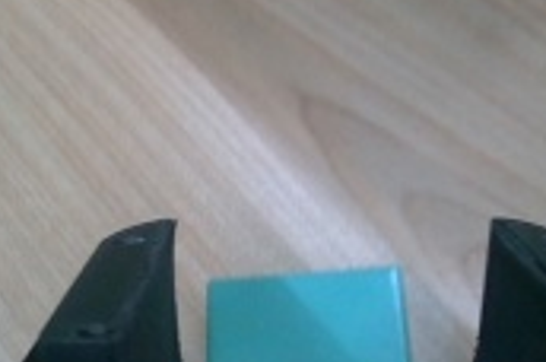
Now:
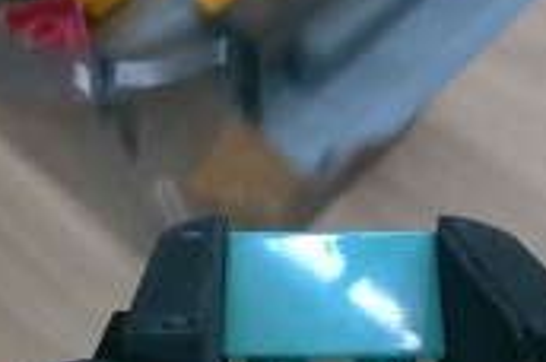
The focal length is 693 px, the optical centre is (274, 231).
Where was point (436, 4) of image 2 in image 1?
out of view
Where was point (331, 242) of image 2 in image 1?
moved
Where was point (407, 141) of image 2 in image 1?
out of view
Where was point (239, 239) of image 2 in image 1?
on the gripper
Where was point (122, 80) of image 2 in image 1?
out of view
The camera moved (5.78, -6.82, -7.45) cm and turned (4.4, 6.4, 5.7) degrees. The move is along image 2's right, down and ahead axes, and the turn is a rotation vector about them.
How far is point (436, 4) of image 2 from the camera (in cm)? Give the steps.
In image 1: out of view, so can't triangulate
Depth ~ 15.1 cm
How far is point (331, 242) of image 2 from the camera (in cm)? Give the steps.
In image 1: it moved, so can't triangulate
Depth ~ 9.3 cm
